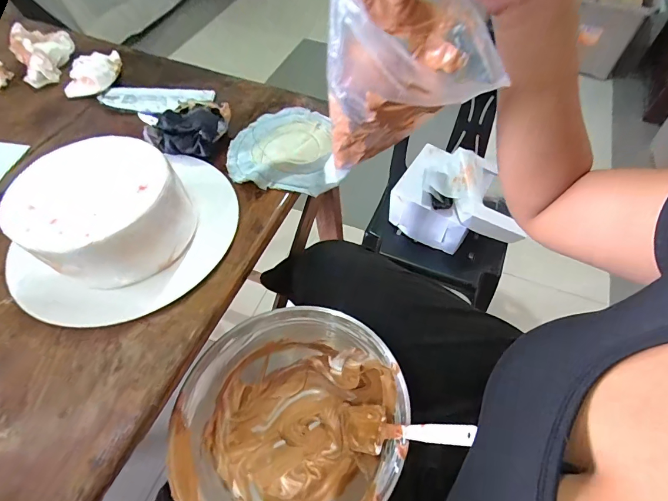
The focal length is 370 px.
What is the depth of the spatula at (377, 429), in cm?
37.7
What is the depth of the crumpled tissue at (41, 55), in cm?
56.6
